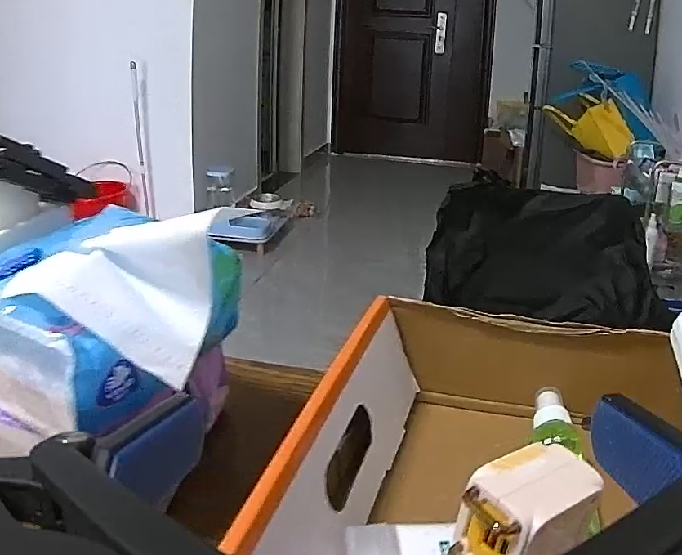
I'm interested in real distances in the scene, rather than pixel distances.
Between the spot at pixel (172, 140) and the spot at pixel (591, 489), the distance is 256.0 cm.
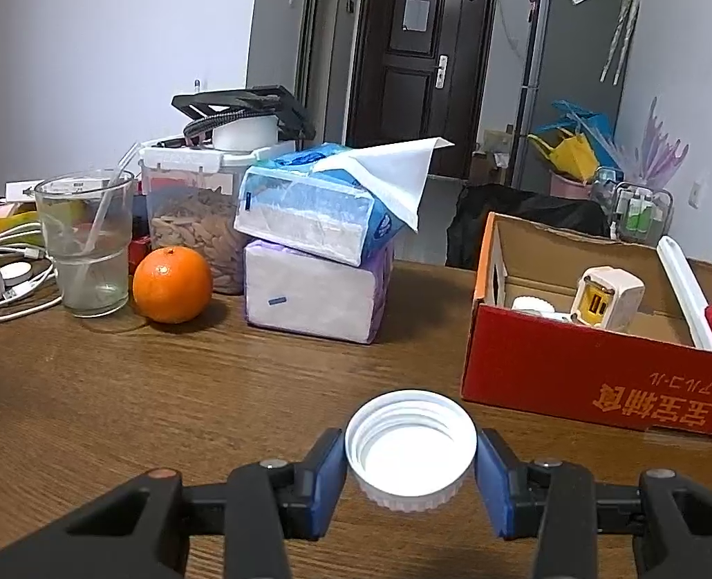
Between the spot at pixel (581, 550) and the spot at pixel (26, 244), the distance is 58.4 cm.
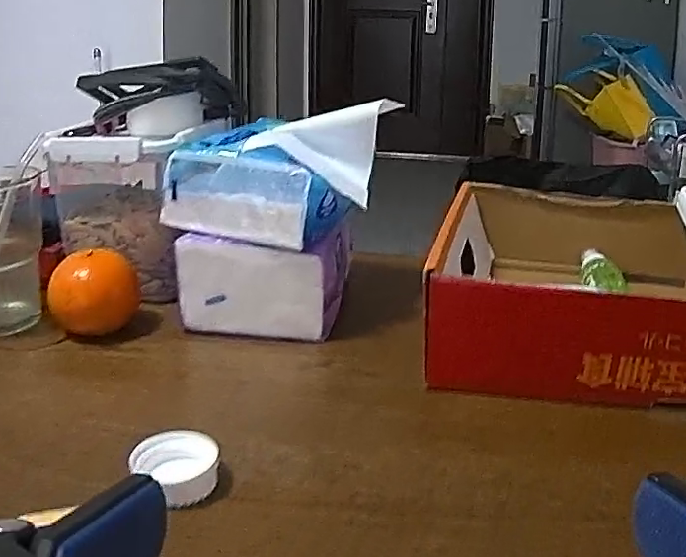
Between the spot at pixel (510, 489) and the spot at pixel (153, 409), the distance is 19.8 cm.
